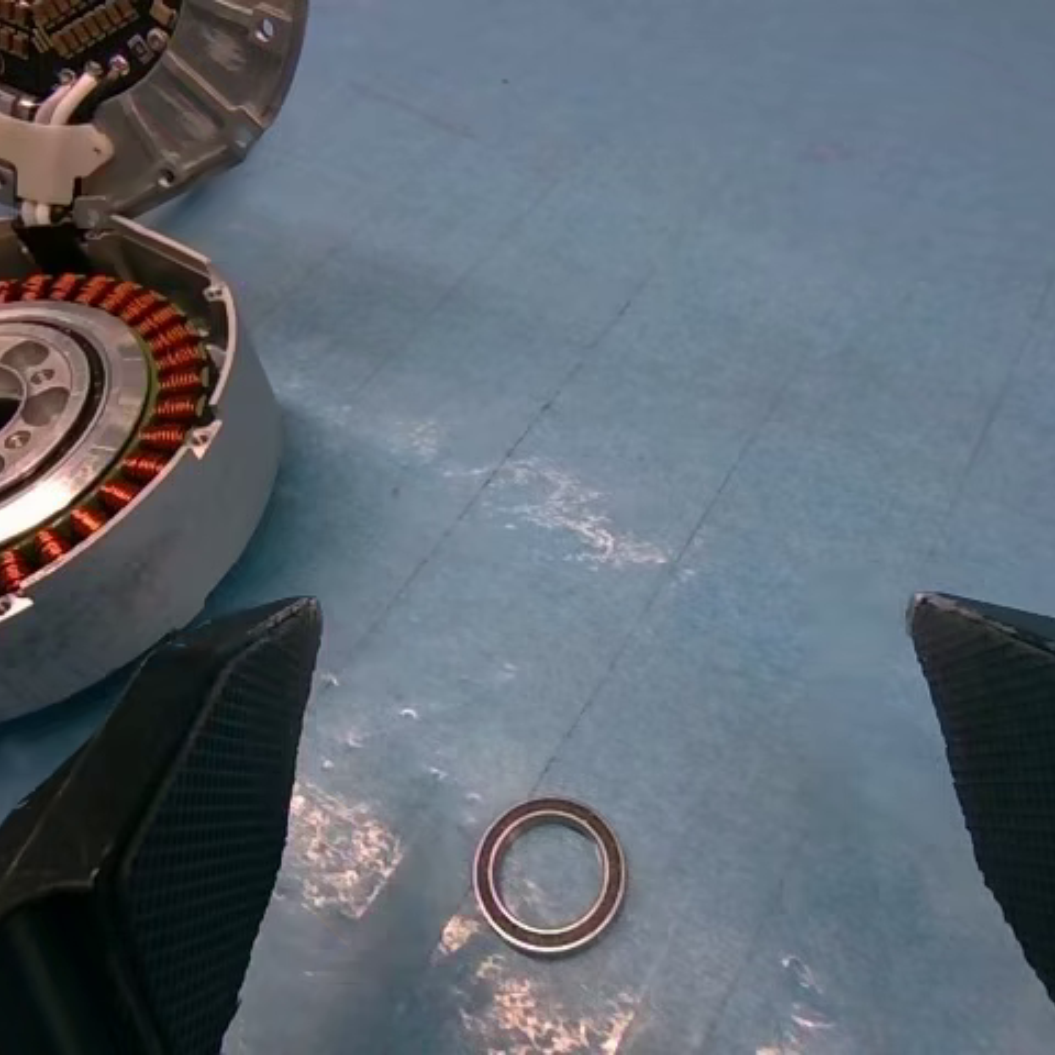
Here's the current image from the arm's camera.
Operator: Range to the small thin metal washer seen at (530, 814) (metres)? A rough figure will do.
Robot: ~0.13m
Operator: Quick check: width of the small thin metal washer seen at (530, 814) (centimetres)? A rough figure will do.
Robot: ~2cm
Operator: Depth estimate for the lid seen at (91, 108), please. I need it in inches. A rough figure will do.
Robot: ~6in
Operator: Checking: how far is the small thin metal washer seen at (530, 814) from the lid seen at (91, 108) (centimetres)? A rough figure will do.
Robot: ~15cm
